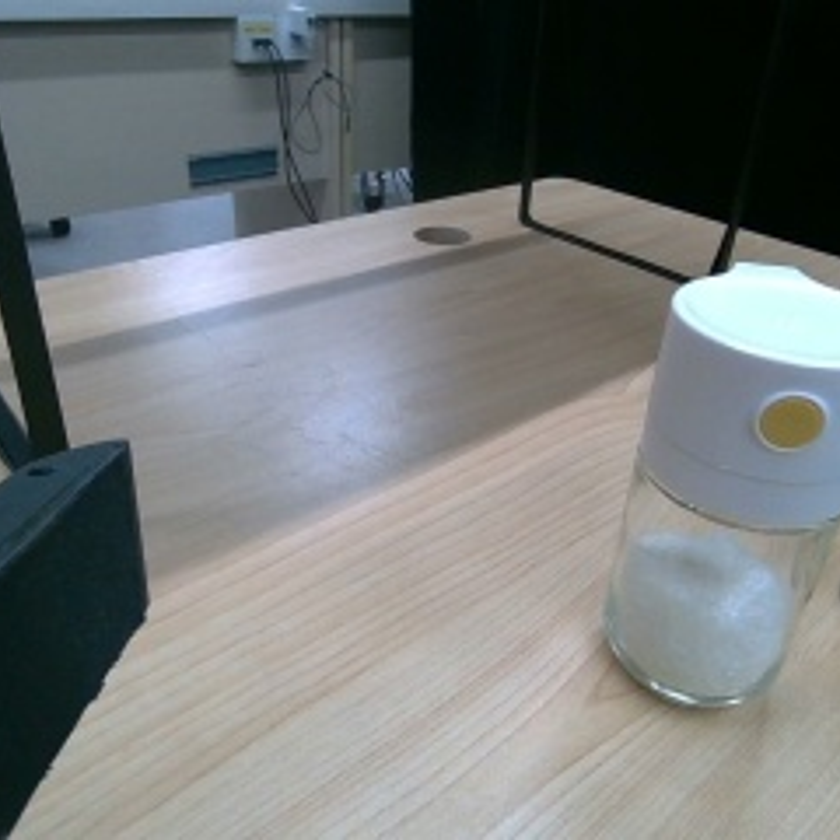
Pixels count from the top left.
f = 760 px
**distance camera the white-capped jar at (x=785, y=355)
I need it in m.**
about 0.190 m

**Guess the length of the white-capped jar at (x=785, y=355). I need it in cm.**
about 14.6 cm

